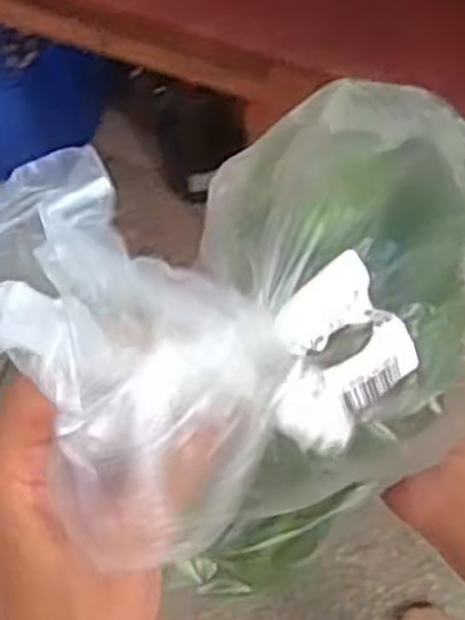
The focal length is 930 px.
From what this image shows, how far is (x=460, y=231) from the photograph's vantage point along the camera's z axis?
0.330 metres

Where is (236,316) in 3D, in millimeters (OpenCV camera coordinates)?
(1, 2, 279)

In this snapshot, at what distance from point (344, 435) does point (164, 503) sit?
59 mm

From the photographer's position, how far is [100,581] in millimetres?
274

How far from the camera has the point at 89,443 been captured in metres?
0.262

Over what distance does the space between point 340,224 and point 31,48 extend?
869 millimetres

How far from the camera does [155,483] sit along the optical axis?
0.261m

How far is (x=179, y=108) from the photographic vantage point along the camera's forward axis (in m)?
1.213

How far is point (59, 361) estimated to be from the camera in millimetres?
257

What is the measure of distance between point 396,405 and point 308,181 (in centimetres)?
8.0

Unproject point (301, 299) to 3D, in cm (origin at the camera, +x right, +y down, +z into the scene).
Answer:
(2.2, -0.3, 29.5)

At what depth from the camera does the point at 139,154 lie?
1419 millimetres

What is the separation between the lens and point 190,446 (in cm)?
26.5

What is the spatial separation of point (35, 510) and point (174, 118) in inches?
39.08

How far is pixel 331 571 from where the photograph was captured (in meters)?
1.217

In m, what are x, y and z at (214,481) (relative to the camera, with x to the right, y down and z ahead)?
(-0.005, 0.050, 0.270)

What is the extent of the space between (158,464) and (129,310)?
45 millimetres
